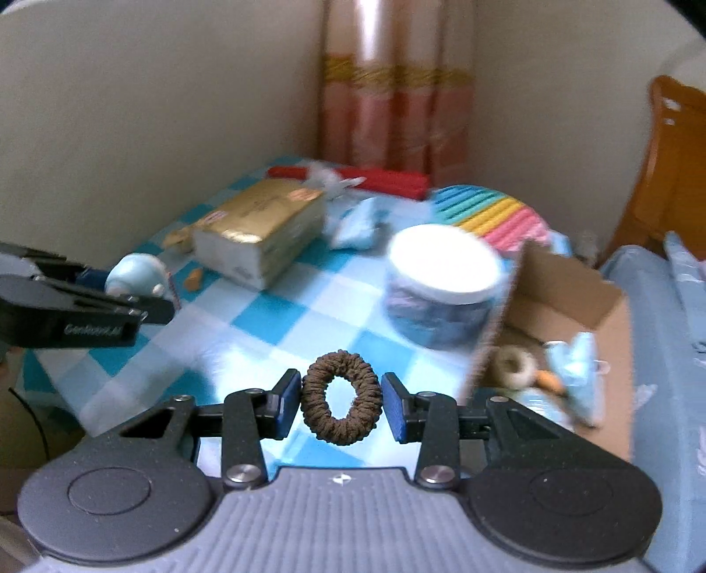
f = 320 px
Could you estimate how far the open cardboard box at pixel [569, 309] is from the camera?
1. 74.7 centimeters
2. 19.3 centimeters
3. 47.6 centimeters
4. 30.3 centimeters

4

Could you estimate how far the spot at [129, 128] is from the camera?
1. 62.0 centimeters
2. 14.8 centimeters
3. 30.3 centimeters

3

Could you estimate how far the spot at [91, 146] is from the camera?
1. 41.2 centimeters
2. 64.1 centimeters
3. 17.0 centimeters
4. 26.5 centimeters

4

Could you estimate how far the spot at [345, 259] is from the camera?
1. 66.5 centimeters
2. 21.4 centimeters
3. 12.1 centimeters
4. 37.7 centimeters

4

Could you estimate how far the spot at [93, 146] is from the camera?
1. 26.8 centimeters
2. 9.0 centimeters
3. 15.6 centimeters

1

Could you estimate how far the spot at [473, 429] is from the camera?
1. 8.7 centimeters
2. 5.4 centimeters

1

